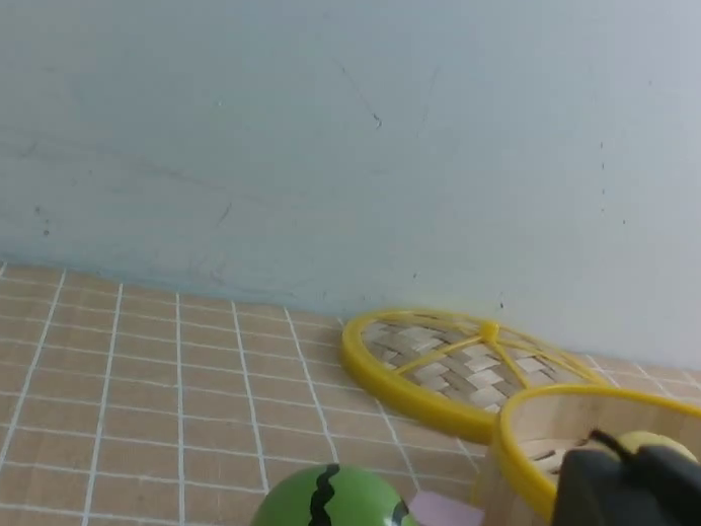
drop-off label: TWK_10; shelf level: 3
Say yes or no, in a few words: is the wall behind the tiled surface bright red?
No, it's pale blue-grey.
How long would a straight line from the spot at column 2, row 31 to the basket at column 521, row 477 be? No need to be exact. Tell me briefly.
Best guess: 45 centimetres.
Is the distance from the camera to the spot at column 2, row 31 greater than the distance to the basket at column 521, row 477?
Yes
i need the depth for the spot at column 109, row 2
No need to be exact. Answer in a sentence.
The camera is 63 centimetres from the spot at column 109, row 2.
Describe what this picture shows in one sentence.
A yellow-rimmed container and a woven lid with yellow trim sit on a brown tiled surface near a rounded green object with dark stripes, in front of a pale wall.
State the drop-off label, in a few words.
TWK_10
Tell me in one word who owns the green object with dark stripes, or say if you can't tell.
Unknown
